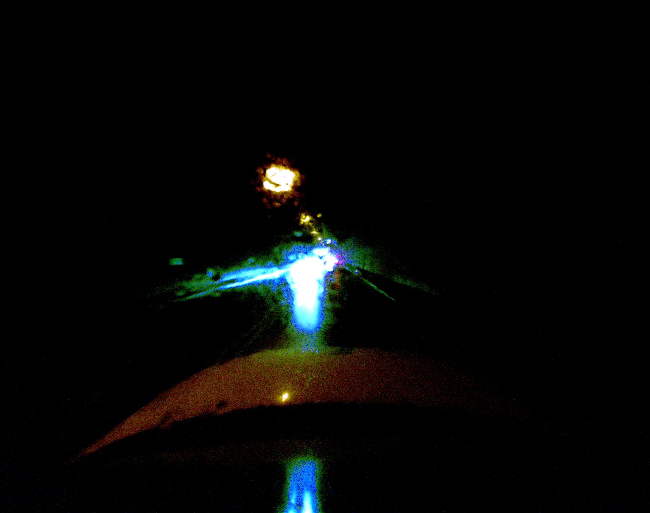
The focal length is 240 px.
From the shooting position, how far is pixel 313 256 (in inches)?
1318

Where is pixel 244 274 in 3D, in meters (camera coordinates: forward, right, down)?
(18.53, -6.48, 1.49)

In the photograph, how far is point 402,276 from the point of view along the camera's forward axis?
11831mm

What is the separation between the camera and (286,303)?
801cm

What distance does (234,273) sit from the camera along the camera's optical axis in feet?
53.9

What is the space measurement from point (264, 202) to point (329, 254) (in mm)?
14501

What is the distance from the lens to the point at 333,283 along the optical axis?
94.0 ft

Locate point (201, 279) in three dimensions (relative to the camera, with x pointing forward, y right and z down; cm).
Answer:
(1268, -668, 124)

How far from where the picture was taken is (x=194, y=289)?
37.6 ft

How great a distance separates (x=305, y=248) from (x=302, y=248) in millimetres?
928

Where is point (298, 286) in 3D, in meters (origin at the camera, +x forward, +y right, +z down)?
(12.30, -1.57, 1.60)

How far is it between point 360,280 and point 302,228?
1704 cm

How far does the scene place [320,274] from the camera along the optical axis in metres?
28.7

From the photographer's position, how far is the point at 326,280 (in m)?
28.6

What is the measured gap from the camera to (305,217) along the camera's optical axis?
21418mm
